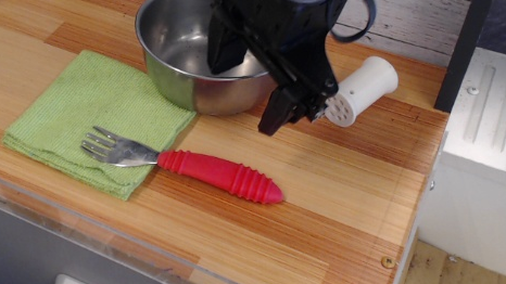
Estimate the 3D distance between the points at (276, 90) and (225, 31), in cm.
5.2
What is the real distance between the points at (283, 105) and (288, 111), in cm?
0.4
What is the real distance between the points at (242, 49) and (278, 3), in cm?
8.8
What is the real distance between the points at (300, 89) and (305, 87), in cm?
0.4
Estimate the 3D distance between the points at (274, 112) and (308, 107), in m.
0.02
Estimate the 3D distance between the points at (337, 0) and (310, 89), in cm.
5.1
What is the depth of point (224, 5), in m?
0.40
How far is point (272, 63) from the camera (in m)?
0.38
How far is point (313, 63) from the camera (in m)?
0.36
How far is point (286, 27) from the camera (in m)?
0.35
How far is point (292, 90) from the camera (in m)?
0.37
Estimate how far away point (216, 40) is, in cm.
40.7
